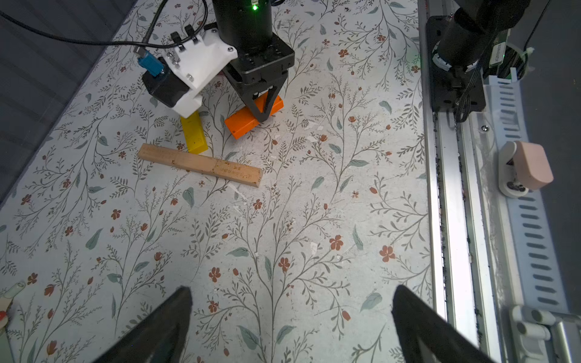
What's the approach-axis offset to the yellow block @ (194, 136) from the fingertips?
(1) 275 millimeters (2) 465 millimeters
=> 1
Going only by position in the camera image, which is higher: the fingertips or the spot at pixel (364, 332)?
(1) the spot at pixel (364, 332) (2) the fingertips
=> 2
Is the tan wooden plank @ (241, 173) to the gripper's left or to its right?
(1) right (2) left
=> 2
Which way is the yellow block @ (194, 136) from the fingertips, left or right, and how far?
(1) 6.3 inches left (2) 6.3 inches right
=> 1
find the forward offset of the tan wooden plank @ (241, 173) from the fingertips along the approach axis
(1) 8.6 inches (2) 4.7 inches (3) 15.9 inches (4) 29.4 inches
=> 1
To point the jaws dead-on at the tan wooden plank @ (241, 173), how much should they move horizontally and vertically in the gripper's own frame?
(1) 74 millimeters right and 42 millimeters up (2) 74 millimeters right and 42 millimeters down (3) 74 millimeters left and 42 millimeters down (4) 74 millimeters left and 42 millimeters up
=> 3
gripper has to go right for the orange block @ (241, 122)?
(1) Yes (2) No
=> 2
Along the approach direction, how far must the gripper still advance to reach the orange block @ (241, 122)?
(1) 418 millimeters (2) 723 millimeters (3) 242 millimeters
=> 3
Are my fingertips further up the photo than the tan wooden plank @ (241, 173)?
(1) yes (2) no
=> 2
